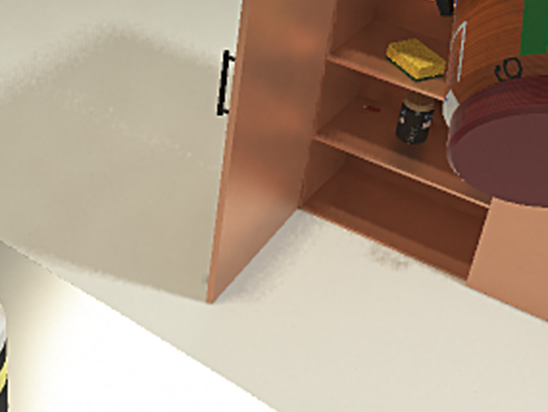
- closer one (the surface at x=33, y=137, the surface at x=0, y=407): surface at x=0, y=407
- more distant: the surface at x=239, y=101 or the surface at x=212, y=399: surface at x=239, y=101
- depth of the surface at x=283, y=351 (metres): 2.01
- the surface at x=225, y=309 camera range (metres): 2.08
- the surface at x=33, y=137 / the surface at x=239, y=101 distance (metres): 0.82
